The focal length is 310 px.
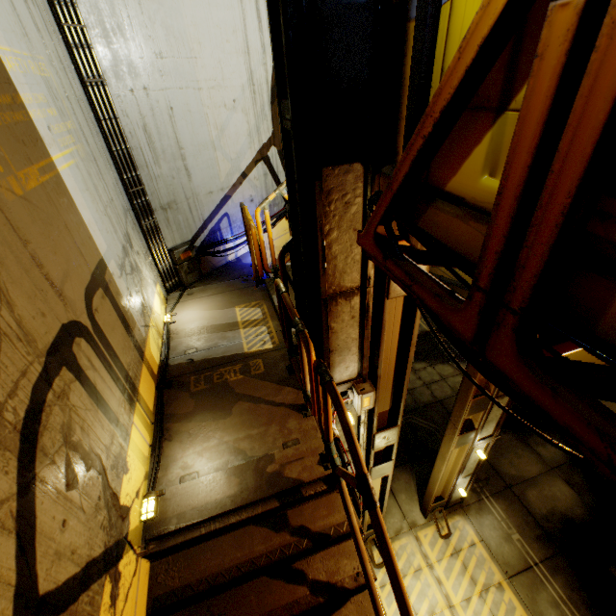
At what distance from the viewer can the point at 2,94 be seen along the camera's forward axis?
2367mm

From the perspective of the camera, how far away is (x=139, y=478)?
3068 mm

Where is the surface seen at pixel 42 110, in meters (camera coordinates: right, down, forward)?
(-2.53, -1.89, 2.94)

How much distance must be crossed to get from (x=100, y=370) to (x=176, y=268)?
12.0ft

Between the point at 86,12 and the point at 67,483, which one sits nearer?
the point at 67,483

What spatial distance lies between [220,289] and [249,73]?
4.33 m

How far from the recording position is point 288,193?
282 cm

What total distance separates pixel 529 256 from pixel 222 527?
3.29m

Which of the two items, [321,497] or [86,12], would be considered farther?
[86,12]

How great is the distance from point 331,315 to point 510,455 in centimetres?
915

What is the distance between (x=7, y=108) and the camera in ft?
7.83

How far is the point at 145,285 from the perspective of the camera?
16.0 ft

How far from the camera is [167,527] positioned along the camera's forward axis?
284 centimetres

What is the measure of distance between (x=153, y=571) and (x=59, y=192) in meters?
3.58

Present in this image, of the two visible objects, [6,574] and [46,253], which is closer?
[6,574]

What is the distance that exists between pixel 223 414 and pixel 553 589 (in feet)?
27.8

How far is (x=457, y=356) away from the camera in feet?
40.3

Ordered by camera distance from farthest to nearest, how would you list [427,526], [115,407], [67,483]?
[427,526] → [115,407] → [67,483]

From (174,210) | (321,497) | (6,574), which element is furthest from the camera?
(174,210)

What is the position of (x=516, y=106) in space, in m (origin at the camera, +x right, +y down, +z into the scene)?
(0.74, -0.71, 1.09)

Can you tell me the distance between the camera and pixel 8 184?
2182 millimetres

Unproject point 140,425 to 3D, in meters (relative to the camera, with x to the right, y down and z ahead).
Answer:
(-1.85, 1.30, 3.39)

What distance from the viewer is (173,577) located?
273cm
